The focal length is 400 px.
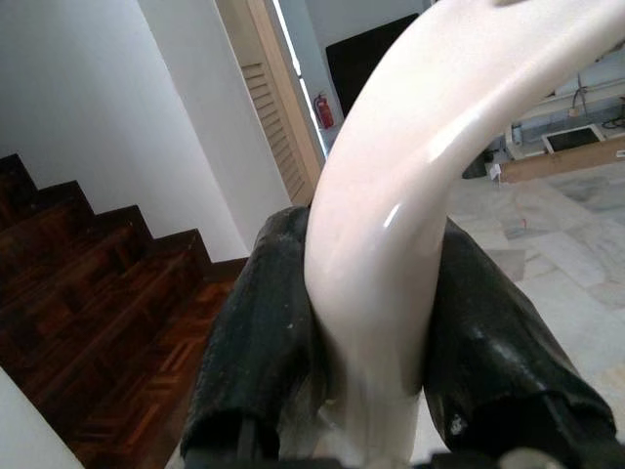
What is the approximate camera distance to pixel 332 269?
0.188 ft

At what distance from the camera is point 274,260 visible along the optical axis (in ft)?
0.20

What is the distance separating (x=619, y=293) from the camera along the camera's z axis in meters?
1.02

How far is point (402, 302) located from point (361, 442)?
1.35 inches

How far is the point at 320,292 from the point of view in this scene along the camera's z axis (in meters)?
0.06

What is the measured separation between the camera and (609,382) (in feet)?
2.83

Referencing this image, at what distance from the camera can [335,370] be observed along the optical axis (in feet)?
0.21

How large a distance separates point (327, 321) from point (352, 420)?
23 mm

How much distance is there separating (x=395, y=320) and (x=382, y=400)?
1.9 centimetres

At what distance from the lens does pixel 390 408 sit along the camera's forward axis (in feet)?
0.23

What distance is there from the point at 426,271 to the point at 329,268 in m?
0.01

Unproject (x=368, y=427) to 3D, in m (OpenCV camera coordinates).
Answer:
(0.011, 0.037, 0.072)

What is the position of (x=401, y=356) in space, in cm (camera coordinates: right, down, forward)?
(1.4, 2.1, 6.3)

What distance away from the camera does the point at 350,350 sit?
6.1cm

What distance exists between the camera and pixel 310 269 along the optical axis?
0.199 feet

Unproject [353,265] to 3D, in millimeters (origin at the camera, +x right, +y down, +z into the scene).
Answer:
(6, 5, 55)

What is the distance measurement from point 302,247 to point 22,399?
2.959 ft
